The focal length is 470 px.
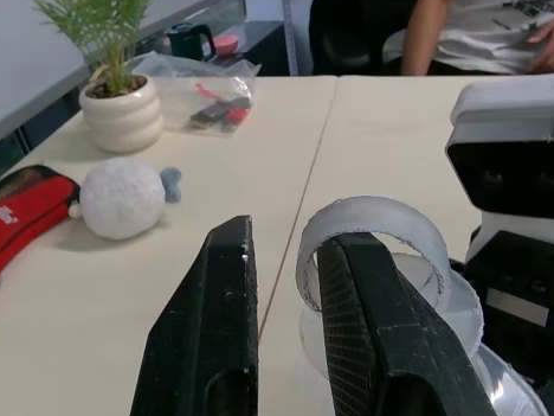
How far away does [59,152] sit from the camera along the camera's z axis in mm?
587

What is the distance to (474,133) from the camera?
6.33 inches

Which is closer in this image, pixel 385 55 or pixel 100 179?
pixel 100 179

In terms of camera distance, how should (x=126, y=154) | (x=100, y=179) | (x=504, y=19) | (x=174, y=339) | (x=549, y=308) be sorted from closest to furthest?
1. (x=174, y=339)
2. (x=549, y=308)
3. (x=100, y=179)
4. (x=126, y=154)
5. (x=504, y=19)

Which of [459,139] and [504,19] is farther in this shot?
[504,19]

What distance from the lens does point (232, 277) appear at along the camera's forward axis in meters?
0.07

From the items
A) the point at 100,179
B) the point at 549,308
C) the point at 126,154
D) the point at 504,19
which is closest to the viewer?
the point at 549,308

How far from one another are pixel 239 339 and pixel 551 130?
0.420ft

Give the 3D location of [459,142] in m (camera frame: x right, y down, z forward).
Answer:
(0.062, -0.022, 0.163)

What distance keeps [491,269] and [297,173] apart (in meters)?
0.34

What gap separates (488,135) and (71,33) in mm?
472

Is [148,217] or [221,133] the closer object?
[148,217]

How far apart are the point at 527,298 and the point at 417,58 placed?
3.349 ft

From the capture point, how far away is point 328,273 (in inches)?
3.53

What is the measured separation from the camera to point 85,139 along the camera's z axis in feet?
1.99

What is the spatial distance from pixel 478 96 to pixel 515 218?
0.169ft

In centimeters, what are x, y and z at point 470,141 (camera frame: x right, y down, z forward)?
(6.4, -2.2, 16.0)

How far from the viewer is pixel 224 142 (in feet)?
1.90

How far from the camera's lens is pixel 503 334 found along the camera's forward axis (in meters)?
0.18

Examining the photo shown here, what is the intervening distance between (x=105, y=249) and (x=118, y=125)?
0.608 ft

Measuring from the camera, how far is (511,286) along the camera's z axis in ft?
0.56

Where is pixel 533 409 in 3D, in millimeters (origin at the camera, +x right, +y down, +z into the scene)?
(63, 50, 121)

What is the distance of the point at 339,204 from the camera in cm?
10.3
